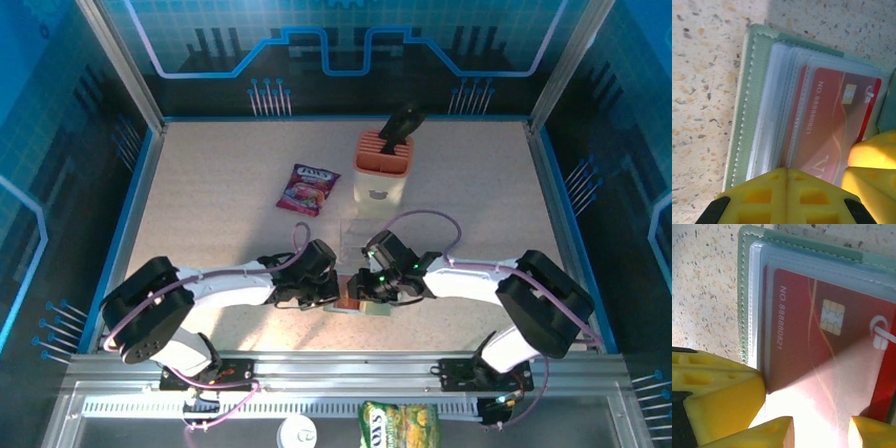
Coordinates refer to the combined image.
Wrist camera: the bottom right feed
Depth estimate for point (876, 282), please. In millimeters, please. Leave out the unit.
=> 74
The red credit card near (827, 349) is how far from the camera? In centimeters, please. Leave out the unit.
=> 9.0
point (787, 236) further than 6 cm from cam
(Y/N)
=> Y
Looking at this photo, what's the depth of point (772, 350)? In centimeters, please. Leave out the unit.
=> 11.1
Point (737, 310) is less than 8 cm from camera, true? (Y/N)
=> N
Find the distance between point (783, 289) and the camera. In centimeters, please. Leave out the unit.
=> 9.9
